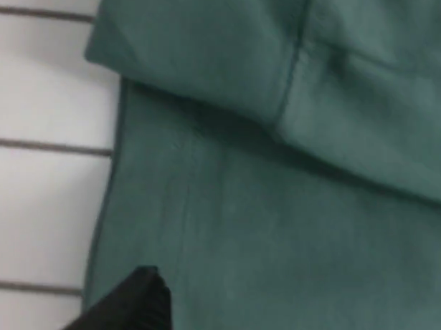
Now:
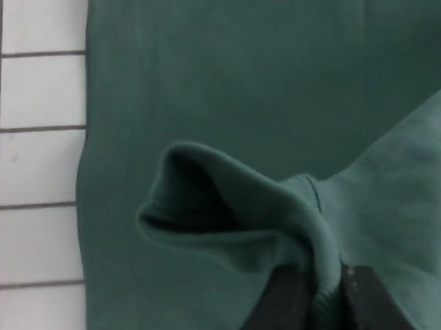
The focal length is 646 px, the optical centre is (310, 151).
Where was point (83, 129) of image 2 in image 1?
[109, 156]
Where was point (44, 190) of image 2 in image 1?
[28, 256]
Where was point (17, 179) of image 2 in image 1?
out of view
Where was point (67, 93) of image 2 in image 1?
[92, 95]
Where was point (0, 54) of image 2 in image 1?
out of view
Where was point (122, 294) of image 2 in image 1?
out of view
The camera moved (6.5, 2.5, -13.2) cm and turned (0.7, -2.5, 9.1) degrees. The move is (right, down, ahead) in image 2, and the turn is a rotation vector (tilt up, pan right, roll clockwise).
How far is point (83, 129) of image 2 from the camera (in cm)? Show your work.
Match in image 1: (109, 156)
Lens distortion: small
Without the rotation = (109, 156) rotated by (-0.7, 2.5, -9.1) degrees = (143, 193)
Parallax in y = 193 - 129 = 64 px
Pixels from centre = 193 - 151 = 42 px
Depth = (focal length * move down - pixels from centre * move ahead) / parallax = (646 * 2.5 - 42 * (-13.2)) / 64 = (1615 - (-554.4)) / 64 = 2169.4 / 64 = 33.9 cm
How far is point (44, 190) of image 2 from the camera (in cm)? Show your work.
Match in image 1: (28, 256)
Lens distortion: small
Without the rotation = (28, 256) rotated by (-0.7, 2.5, -9.1) degrees = (81, 303)
Parallax in y = 303 - 190 = 113 px
Pixels from centre = 303 - 151 = 152 px
Depth = (focal length * move down - pixels from centre * move ahead) / parallax = (646 * 2.5 - 152 * (-13.2)) / 113 = (1615 - (-2006.4)) / 113 = 3621.4 / 113 = 32.0 cm
